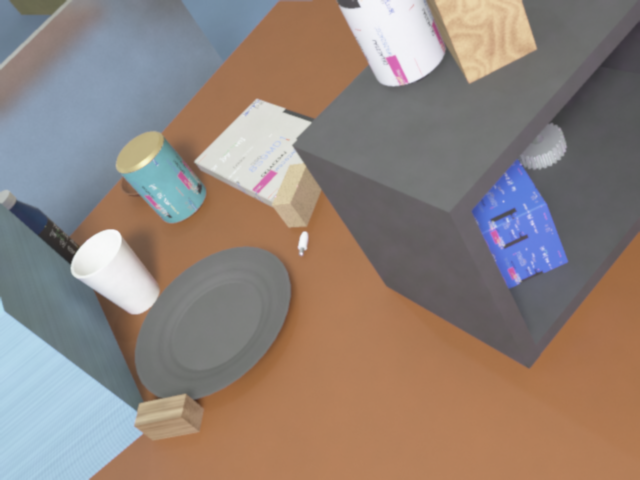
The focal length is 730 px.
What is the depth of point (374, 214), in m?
0.597
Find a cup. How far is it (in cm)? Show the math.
Pixel: (118, 274)
Edges: (85, 243), (148, 306)
Size in the image = √((148 - 85)² + (306 - 243)²) = 89 px
Physical size ≈ 10.9 cm
Distance from the camera = focal length · physical size / size in the image = 730 · 10.9 / 89 = 89.4 cm
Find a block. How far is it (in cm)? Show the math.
Pixel: (169, 417)
Edges: (134, 423), (203, 410)
Size in the image = √((203 - 134)² + (423 - 410)²) = 70 px
Physical size ≈ 7.0 cm
Distance from the camera = focal length · physical size / size in the image = 730 · 7.0 / 70 = 73.0 cm
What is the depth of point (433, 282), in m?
0.624
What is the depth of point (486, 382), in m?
0.627
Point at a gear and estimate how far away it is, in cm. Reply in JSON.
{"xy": [544, 148], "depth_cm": 72.4}
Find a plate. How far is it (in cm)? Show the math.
Pixel: (212, 323)
Edges: (147, 388), (277, 258)
Size in the image = √((277 - 147)² + (388 - 258)²) = 184 px
Physical size ≈ 20.2 cm
Distance from the camera = focal length · physical size / size in the image = 730 · 20.2 / 184 = 80.1 cm
